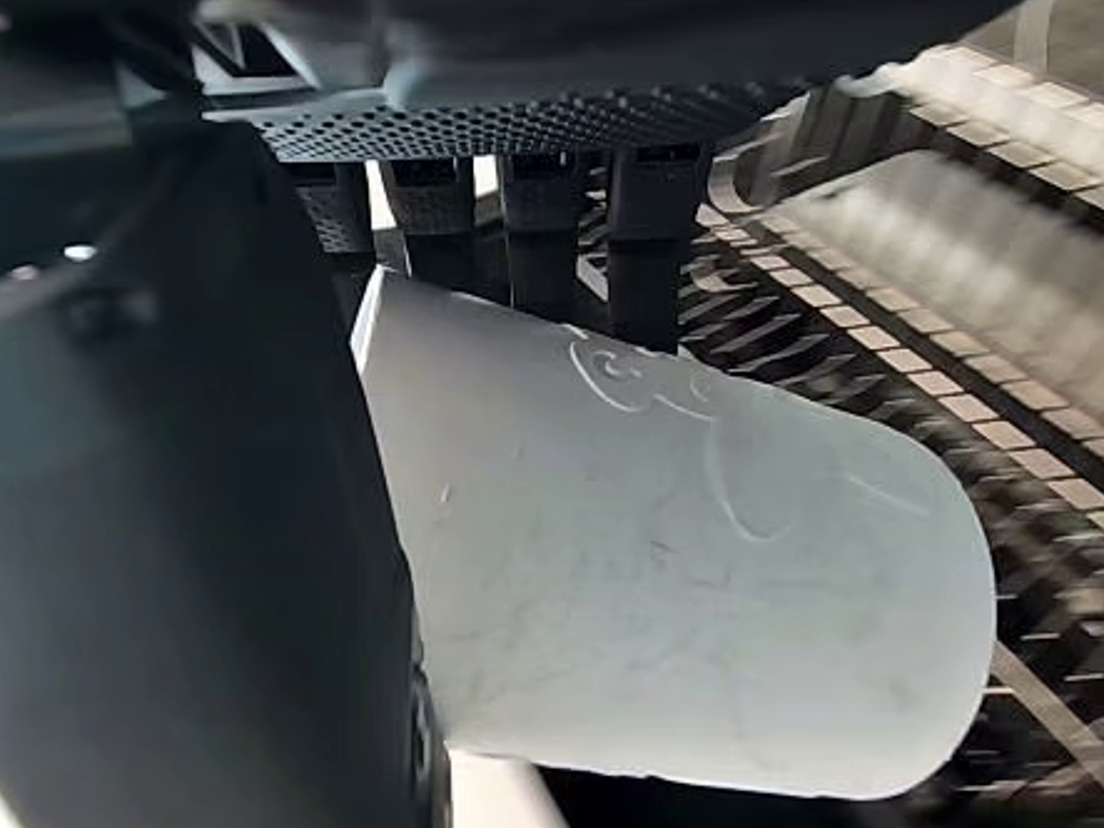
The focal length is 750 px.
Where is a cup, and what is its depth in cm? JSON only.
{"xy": [691, 572], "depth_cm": 10.1}
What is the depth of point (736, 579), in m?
0.102
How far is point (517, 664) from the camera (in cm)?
9.5
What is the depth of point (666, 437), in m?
0.105
